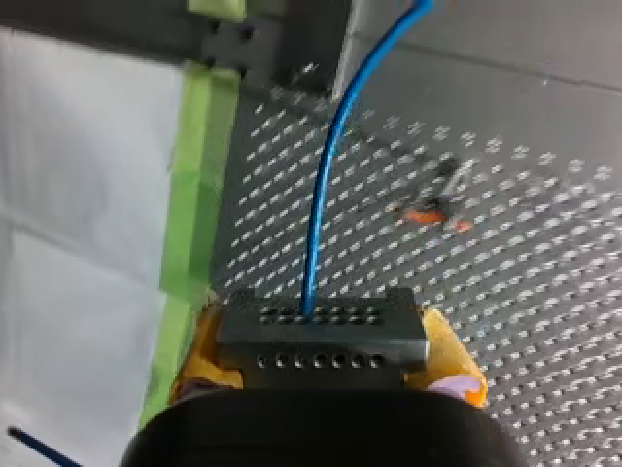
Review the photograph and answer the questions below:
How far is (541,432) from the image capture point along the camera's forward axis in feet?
1.598

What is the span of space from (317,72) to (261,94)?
0.054 meters

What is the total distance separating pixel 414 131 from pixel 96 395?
1.480 feet

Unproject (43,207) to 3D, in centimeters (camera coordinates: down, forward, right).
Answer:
(-2.7, 60.7, -27.5)

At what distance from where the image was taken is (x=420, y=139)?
18.12 inches

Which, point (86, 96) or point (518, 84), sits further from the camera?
point (86, 96)

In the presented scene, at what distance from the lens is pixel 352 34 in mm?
457

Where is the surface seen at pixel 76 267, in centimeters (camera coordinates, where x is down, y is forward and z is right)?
(3.5, 60.6, -24.2)

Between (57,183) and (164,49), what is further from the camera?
(57,183)

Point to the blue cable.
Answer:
(325, 176)

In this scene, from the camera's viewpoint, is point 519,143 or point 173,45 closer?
point 519,143

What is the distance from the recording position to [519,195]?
1.469ft

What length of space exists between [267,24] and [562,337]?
343 mm

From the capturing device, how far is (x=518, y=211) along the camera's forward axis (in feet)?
1.478

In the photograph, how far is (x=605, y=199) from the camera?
0.429m

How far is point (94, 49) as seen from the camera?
537 millimetres

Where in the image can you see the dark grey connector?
[321,323]

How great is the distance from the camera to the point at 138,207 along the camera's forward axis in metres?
0.559

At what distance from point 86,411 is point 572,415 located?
0.504 metres
